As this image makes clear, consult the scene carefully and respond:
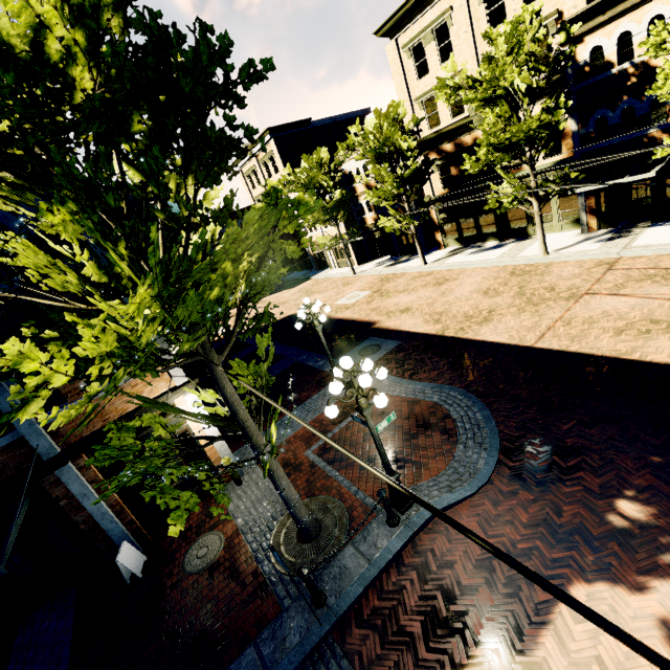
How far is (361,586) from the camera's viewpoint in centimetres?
595

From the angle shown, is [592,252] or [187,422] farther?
[592,252]

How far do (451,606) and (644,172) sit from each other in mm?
20031

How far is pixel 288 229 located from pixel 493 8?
21.5 meters

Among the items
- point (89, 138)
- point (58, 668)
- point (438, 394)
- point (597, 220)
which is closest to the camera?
point (89, 138)

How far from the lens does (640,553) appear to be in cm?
511

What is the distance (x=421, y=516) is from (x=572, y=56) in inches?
762

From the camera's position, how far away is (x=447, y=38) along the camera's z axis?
1947 centimetres

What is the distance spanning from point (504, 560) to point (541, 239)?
64.7 ft

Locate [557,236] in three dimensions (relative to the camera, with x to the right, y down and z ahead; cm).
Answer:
(1292, -574, 1945)

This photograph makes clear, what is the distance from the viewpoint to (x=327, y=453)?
9.53 meters

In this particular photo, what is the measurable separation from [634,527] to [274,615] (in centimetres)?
631

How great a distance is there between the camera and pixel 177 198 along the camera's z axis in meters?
4.47

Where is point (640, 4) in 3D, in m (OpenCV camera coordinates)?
(11.99, -12.98, 13.16)

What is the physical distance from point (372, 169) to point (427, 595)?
24514 millimetres

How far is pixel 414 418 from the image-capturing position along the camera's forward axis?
9.67 metres

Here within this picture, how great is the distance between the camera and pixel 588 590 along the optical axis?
492 cm

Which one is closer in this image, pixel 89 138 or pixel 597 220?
pixel 89 138

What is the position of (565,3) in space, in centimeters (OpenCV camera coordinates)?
(1035, -1486, 1502)

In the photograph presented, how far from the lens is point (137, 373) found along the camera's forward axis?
3.82m

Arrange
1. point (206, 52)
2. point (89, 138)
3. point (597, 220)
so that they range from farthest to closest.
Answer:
point (597, 220)
point (89, 138)
point (206, 52)

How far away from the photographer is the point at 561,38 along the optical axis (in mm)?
13312

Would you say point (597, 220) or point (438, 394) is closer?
point (438, 394)
